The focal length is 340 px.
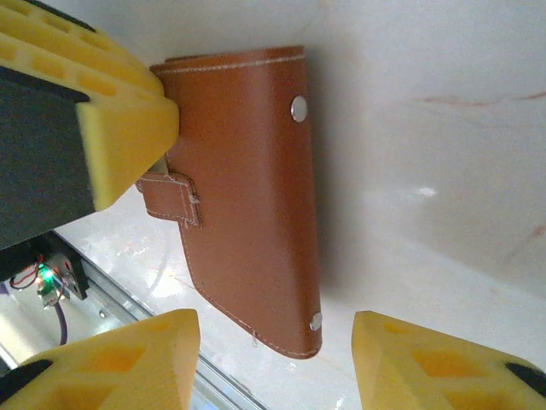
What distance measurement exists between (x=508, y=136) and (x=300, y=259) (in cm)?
6.5

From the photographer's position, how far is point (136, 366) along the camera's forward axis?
0.063 metres

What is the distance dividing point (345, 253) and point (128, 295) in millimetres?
240

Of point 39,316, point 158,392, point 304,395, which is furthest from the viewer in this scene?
point 39,316

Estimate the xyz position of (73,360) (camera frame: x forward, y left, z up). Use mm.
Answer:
(64, 38, -30)

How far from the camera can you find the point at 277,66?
0.084 meters

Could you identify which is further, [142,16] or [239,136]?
[142,16]

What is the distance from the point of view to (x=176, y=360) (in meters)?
0.075

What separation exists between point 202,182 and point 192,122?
0.072 feet

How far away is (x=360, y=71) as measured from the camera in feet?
0.304

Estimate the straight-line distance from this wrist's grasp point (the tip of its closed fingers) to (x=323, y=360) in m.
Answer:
0.086

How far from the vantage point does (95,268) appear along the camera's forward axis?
32.2 cm

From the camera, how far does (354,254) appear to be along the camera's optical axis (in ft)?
0.404

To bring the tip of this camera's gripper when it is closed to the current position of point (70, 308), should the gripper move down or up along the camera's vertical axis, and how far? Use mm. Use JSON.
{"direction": "down", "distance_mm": 109}

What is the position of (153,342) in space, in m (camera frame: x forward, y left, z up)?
(0.071, 0.025, -0.029)

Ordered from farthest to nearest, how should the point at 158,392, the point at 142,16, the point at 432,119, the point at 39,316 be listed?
the point at 39,316, the point at 142,16, the point at 432,119, the point at 158,392

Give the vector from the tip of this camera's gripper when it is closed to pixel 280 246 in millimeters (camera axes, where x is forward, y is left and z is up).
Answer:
(13, -1, 20)

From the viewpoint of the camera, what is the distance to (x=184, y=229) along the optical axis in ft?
0.486

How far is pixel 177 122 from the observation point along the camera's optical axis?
0.382 ft

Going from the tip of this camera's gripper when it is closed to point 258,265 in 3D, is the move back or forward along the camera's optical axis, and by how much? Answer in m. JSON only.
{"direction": "forward", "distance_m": 0.025}

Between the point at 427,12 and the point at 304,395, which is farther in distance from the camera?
the point at 304,395

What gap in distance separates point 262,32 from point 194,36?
0.031 meters

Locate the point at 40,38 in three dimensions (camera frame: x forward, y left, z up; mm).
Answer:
(105, 73, 53)

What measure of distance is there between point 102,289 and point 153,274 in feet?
0.453

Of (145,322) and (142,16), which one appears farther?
(142,16)

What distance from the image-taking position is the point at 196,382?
288 mm
